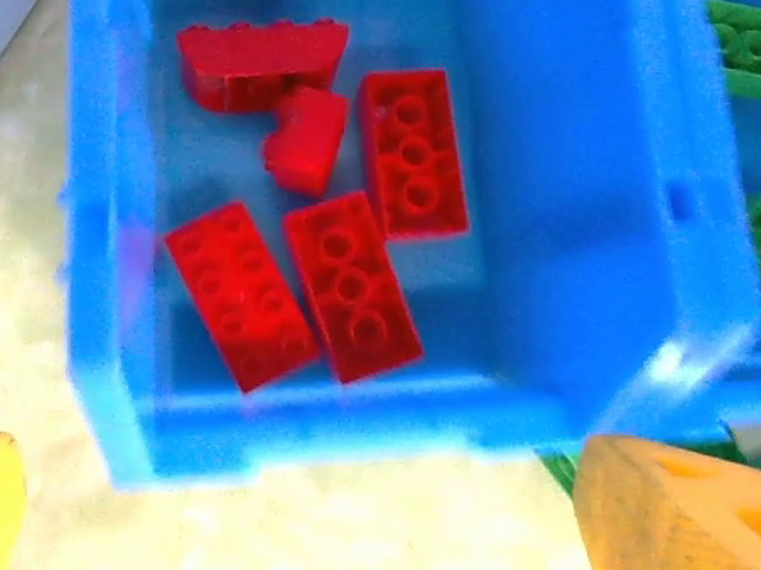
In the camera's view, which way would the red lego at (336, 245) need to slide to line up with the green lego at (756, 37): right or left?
right

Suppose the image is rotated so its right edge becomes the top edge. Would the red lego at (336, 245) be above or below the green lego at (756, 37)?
below

